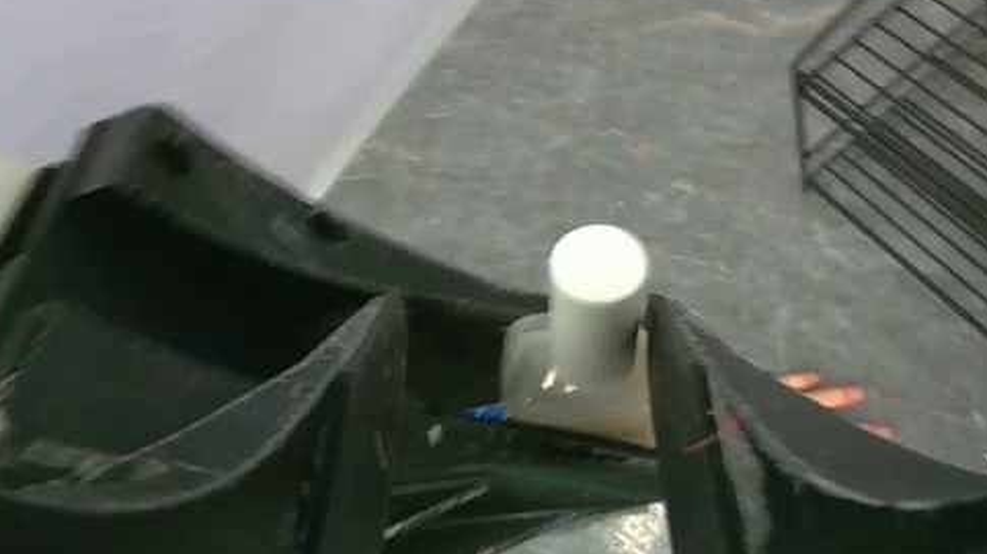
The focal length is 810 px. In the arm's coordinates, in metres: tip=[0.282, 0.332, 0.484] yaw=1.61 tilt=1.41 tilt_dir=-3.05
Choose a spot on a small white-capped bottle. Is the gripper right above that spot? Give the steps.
Small white-capped bottle: pixel (573, 360)
Going straight down, the gripper lands at: (541, 331)
Error right in the picture ≈ 0.009 m
Error up in the picture ≈ -0.010 m
Picture right, in the arm's axes = (cos(yaw), sin(yaw)) = (cos(1.61), sin(1.61)) = (-0.039, 0.999)
Picture up, in the arm's axes = (-sin(yaw), cos(yaw)) = (-0.999, -0.039)
Move = error right × picture right + error up × picture up = 0.009 × (-0.039, 0.999) + (-0.010) × (-0.999, -0.039) = (0.010, 0.009) m
Target = tip + move = (0.282, 0.332) + (0.010, 0.009) = (0.292, 0.341) m
Length of the move = √(0.010² + 0.009²) = 0.013 m
Lined up (within 0.02 m)? 0.013 < 0.02, so yes
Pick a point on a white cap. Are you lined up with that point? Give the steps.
White cap: pixel (596, 261)
Going straight down, the gripper lands at: (541, 331)
Error right in the picture ≈ 0.018 m
Error up in the picture ≈ 0.000 m
Picture right, in the arm's axes = (cos(yaw), sin(yaw)) = (cos(1.61), sin(1.61)) = (-0.039, 0.999)
Picture up, in the arm's axes = (-sin(yaw), cos(yaw)) = (-0.999, -0.039)
Move = error right × picture right + error up × picture up = 0.018 × (-0.039, 0.999) + 0.000 × (-0.999, -0.039) = (-0.001, 0.018) m
Target = tip + move = (0.282, 0.332) + (-0.001, 0.018) = (0.281, 0.350) m
Length of the move = √((-0.001)² + 0.018²) = 0.018 m
Lined up (within 0.02 m)? 0.018 < 0.02, so yes
